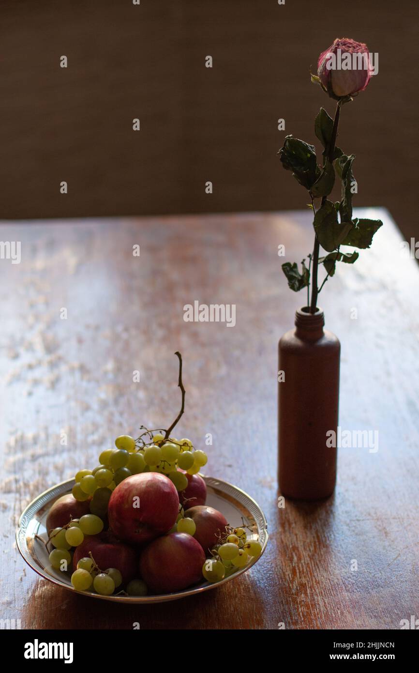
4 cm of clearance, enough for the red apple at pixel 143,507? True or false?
false

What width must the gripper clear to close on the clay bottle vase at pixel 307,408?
6 cm

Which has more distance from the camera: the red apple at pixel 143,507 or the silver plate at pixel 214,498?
the silver plate

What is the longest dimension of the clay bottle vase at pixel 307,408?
21 cm

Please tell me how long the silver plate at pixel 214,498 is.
26 cm

